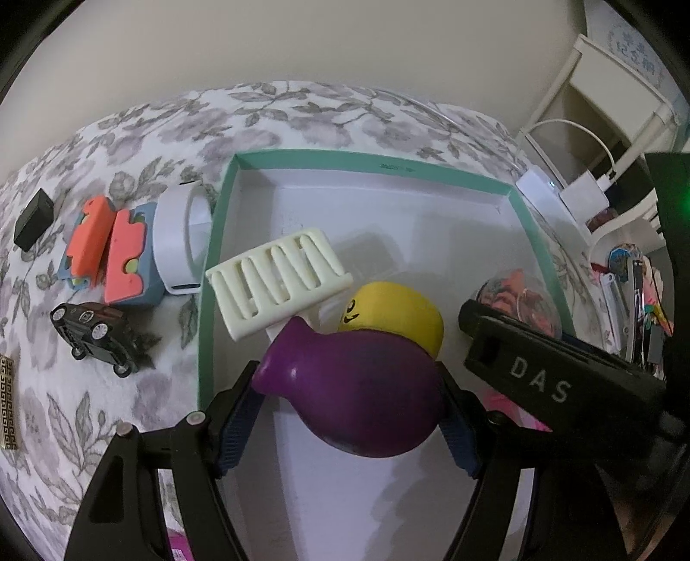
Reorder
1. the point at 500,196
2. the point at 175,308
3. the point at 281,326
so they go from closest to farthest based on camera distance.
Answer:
the point at 281,326
the point at 175,308
the point at 500,196

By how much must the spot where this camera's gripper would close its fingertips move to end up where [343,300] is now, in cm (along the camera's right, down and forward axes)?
(0.0, -3.3, 1.5)

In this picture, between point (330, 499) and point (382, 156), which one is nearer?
point (330, 499)

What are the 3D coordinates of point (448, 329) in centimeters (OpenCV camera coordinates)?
(6.3, 2.0, 15.2)

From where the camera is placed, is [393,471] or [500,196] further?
[500,196]

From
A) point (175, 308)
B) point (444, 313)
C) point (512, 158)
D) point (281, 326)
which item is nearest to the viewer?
point (281, 326)

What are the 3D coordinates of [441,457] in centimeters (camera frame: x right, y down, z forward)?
(5.4, 8.9, 12.0)

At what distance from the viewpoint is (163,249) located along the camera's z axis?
0.10 meters

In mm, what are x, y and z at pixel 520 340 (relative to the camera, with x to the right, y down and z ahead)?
(54, 13, 67)

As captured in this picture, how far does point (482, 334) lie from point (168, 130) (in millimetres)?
311

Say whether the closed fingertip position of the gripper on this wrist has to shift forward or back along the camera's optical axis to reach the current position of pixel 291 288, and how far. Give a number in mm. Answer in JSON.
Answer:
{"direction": "back", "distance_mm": 36}

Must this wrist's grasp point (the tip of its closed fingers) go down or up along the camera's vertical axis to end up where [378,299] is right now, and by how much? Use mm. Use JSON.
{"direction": "up", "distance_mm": 34}

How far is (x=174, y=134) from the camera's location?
0.18m

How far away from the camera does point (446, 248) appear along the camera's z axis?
176 mm

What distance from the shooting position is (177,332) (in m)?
0.12

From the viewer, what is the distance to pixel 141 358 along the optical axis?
114mm

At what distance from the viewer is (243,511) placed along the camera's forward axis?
0.302ft

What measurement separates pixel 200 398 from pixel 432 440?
0.384 feet

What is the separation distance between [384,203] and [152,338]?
17.6 cm

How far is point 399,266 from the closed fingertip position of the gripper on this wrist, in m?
0.07

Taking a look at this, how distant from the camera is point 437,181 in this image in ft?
0.61

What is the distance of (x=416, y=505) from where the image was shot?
107mm

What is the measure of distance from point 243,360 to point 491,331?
0.11m

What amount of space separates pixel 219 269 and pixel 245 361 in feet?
0.17

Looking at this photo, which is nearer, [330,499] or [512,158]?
[330,499]

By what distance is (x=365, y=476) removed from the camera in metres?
0.11

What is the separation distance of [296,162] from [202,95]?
22.4 centimetres
